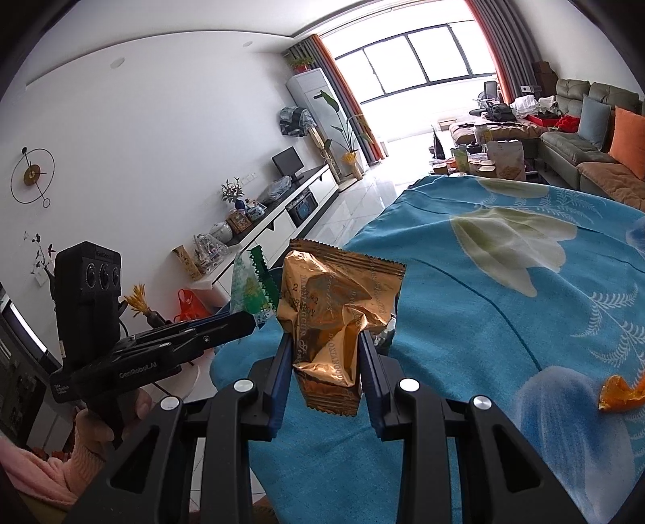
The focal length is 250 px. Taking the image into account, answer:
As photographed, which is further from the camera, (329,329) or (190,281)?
(190,281)

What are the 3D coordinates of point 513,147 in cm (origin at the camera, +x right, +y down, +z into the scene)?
(75.9, -53.0, 67.1)

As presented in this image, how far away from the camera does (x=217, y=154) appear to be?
1926 millimetres

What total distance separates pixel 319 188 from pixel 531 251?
102.82 inches

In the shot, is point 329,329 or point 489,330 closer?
point 329,329

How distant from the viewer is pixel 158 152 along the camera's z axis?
146.2 centimetres

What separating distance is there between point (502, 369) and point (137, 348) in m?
0.24

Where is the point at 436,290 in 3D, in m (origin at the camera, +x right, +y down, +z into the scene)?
(0.099, 0.010, 0.205)

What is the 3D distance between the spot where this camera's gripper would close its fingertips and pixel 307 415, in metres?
0.08

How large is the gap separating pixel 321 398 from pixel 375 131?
13.459 ft

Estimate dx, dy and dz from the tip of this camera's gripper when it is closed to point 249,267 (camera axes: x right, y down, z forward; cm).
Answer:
(-5.5, -4.5, 4.3)

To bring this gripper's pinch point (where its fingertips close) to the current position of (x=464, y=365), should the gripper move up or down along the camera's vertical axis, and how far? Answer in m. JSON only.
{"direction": "down", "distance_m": 0.022}

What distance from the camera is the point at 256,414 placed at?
7.1 centimetres

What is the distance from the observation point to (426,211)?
30.8cm

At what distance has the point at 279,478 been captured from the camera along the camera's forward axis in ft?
0.42

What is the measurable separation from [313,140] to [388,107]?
218.6cm

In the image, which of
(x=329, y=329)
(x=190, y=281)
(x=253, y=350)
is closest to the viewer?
(x=329, y=329)

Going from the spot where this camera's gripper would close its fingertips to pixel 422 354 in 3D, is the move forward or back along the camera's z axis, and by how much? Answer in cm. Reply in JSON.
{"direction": "forward", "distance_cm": 3.3}

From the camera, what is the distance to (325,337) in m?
0.11

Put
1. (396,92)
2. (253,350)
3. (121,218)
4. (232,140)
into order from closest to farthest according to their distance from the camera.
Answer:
1. (253,350)
2. (121,218)
3. (232,140)
4. (396,92)

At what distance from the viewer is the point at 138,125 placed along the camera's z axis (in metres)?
1.27

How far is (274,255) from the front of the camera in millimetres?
2012

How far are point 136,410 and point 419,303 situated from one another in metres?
0.26

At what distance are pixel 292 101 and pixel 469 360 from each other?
371.8 cm

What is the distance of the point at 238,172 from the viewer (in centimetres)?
212.6

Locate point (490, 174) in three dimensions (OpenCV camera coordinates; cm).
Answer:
(62.5, -39.7, 71.9)

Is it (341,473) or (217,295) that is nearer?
(341,473)
